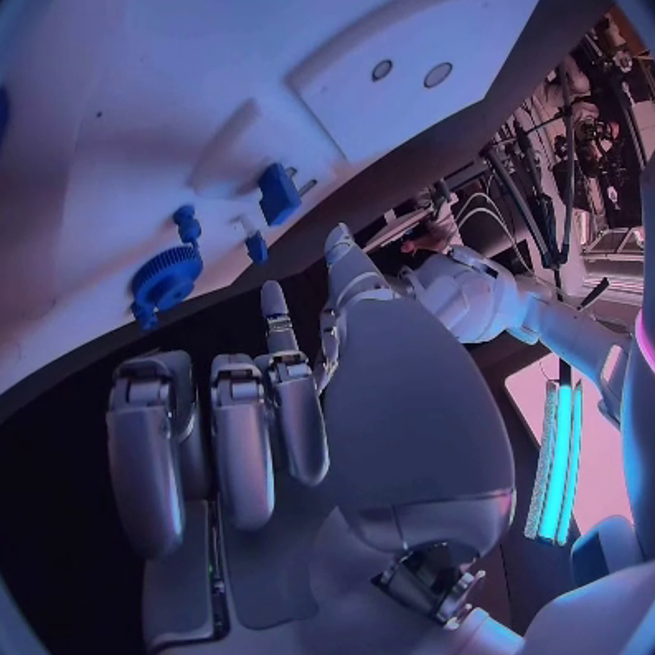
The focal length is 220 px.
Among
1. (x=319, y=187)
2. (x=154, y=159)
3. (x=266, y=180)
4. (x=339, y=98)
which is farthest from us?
(x=319, y=187)

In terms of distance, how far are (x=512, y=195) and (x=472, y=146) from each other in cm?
23.7

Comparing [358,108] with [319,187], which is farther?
[319,187]

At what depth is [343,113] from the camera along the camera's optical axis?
106 millimetres

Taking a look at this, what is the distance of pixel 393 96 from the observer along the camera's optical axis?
0.11 metres

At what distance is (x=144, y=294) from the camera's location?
13.6 centimetres

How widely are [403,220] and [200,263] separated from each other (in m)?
1.50

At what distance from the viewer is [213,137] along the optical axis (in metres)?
0.08

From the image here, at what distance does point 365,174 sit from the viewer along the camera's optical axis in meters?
0.23

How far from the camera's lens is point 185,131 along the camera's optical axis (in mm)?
67

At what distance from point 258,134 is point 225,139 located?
0.052 ft

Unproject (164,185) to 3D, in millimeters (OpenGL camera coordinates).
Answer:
(-81, 56, -84)

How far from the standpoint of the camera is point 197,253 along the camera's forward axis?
6.28 inches

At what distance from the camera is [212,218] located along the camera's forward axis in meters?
0.14

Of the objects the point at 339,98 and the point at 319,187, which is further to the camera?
the point at 319,187

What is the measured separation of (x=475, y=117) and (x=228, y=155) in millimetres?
318

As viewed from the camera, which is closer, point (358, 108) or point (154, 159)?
point (154, 159)

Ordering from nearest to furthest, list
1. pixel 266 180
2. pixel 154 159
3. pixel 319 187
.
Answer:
pixel 154 159, pixel 266 180, pixel 319 187

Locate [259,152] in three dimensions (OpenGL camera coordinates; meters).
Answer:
(-0.036, 0.075, -0.102)

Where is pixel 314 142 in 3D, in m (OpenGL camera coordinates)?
(-0.009, 0.095, -0.125)

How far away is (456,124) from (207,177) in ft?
0.94

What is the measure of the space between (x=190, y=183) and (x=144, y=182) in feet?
0.09

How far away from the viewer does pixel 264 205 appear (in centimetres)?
12.3
